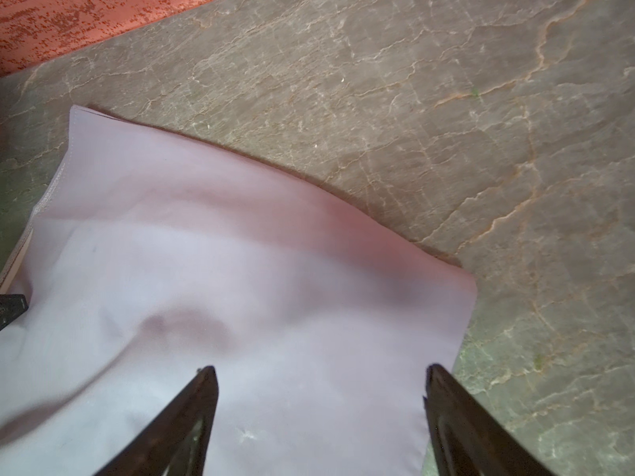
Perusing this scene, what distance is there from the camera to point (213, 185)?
0.24 m

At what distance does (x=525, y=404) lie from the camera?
15.8 centimetres

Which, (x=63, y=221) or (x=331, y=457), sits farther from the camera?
(x=63, y=221)

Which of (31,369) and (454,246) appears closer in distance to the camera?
(454,246)

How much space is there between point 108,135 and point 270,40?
7.62 inches

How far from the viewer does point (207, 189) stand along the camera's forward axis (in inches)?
9.34

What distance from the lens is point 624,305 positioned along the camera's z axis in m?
0.16

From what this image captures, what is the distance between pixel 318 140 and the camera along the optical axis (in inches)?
8.89

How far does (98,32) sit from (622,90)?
1.739 ft

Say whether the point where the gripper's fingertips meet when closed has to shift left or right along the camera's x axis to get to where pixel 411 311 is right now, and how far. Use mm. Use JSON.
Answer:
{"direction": "right", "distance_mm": 63}

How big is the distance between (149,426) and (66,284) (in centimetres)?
25.1

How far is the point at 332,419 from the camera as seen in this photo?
174 millimetres

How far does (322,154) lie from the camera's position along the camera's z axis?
0.730 feet

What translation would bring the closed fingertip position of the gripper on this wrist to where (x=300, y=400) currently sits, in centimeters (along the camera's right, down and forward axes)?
(-1.2, 5.1, 8.3)

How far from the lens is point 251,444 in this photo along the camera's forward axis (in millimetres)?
179

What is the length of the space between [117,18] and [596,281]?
0.53m

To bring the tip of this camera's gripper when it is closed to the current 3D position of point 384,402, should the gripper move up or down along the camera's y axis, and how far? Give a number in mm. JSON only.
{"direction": "down", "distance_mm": 49}

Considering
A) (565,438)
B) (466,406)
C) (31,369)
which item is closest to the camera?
(466,406)

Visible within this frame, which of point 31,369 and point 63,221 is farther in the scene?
point 63,221

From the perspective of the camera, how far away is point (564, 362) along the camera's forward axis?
158 millimetres

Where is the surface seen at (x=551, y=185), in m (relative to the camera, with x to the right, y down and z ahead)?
(0.159, -0.034, 0.180)

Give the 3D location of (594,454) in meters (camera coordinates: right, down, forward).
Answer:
(0.151, 0.110, 0.147)

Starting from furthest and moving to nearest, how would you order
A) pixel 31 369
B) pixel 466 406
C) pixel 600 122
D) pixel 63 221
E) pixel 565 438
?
pixel 63 221, pixel 31 369, pixel 600 122, pixel 565 438, pixel 466 406

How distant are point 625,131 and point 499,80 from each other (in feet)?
0.28

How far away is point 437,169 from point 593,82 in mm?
121

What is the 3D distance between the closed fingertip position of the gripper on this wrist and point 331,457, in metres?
0.11

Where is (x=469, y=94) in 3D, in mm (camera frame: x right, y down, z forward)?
(118, -105, 206)
